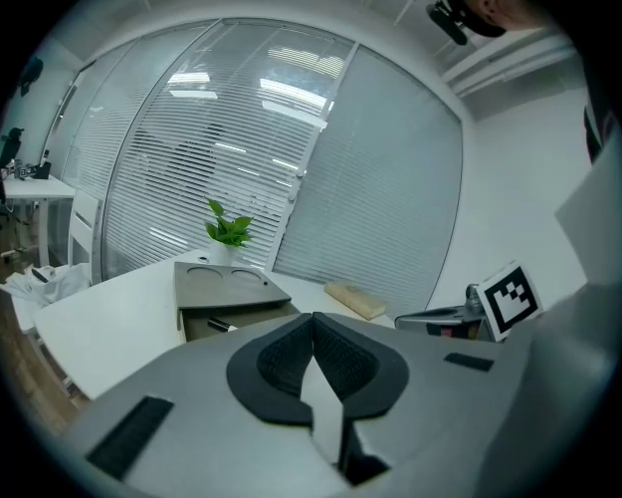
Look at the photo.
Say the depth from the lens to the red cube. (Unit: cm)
I'd need a view that shows the red cube, and this one doesn't.

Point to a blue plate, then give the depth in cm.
I can't spot any blue plate.

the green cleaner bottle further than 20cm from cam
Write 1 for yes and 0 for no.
There isn't a green cleaner bottle in this view.

